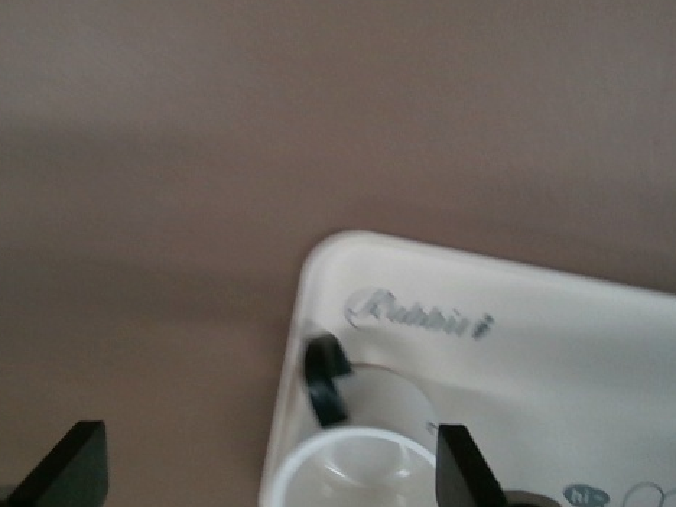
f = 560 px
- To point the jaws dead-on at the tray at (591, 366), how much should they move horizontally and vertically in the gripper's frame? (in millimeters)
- Right 181mm; down 27mm.
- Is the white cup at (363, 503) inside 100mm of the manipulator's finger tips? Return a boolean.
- False
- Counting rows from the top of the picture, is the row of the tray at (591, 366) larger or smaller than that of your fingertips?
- Smaller.
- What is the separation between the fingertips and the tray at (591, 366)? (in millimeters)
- 248mm.
